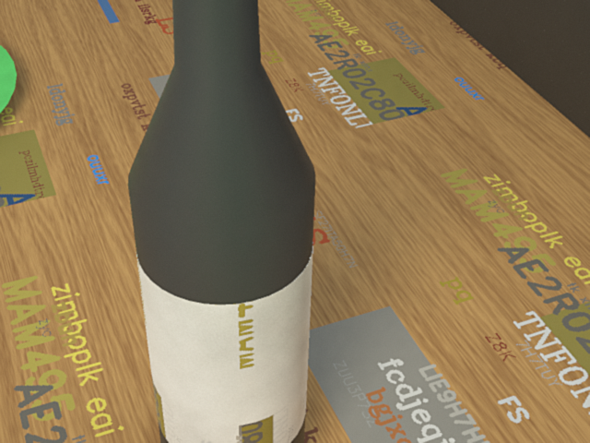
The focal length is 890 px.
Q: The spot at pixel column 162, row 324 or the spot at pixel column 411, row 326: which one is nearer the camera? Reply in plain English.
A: The spot at pixel column 162, row 324 is the nearer one.
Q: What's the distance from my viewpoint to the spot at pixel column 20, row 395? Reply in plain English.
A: Somewhere near 505 mm.
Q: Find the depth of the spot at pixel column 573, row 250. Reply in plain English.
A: The depth is 610 mm.
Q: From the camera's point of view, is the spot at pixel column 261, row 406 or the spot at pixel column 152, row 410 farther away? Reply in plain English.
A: The spot at pixel column 152, row 410 is the farther one.
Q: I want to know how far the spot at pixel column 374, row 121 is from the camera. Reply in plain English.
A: It's about 729 mm away.
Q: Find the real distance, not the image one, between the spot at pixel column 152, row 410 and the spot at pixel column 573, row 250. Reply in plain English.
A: It's about 307 mm.
